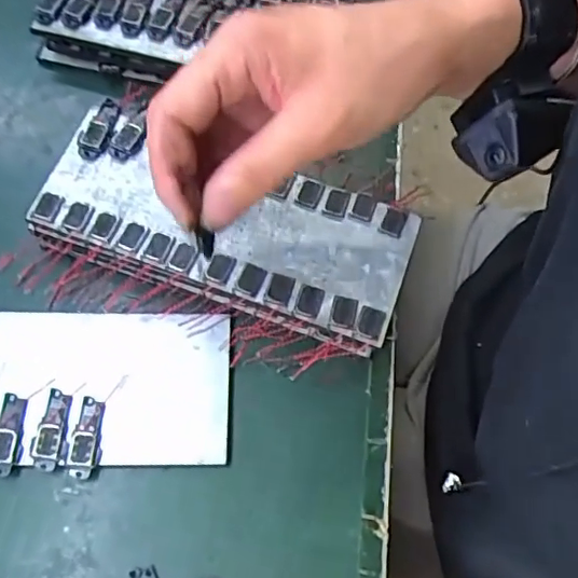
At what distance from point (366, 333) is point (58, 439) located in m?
0.165

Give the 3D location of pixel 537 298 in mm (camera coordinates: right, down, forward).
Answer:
(105, 4, 258)

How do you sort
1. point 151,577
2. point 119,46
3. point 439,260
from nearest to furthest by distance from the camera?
point 151,577
point 119,46
point 439,260

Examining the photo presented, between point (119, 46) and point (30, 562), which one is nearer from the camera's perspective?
point (30, 562)

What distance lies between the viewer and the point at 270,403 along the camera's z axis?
1.089 ft

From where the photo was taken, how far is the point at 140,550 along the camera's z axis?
0.302 meters

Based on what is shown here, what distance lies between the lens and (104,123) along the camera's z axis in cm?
34.9

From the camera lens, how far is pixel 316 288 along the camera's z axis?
32.1 cm

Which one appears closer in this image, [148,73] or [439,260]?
[148,73]

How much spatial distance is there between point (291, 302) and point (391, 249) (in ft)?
0.208

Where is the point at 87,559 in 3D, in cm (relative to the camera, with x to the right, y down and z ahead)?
(-9.8, 13.2, 30.0)

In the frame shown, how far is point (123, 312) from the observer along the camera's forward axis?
1.111 feet

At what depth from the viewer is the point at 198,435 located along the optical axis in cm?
31.9

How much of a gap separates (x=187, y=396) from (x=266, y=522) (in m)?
0.076

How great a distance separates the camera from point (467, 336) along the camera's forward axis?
0.408m

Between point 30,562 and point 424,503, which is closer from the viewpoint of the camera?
point 30,562

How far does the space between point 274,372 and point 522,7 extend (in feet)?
0.694

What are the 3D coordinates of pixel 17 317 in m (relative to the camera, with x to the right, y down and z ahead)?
(-0.148, 0.016, 0.333)

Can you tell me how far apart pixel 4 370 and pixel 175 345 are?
89 millimetres

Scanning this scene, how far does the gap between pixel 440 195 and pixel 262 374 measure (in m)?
0.223

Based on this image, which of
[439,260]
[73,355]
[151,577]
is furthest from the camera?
[439,260]

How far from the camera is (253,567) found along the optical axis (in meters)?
0.300

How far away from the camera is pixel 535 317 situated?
25.7cm
